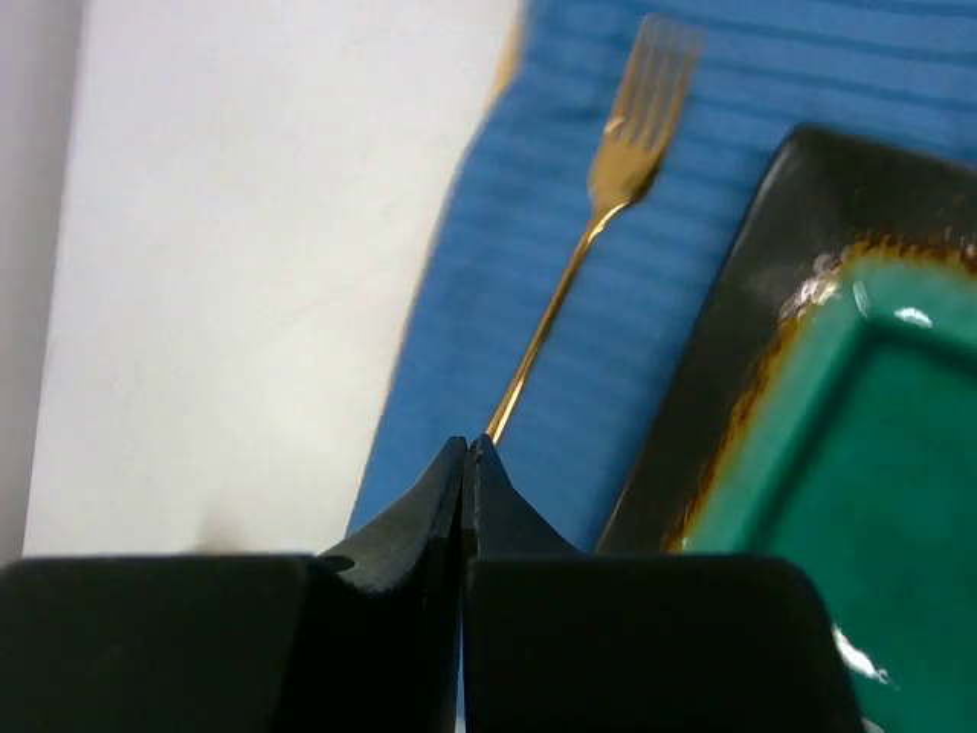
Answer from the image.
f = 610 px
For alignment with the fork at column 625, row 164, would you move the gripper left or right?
right
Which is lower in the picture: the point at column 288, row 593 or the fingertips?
the point at column 288, row 593
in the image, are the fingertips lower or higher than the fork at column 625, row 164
lower
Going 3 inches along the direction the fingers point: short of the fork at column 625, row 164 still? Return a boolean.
true
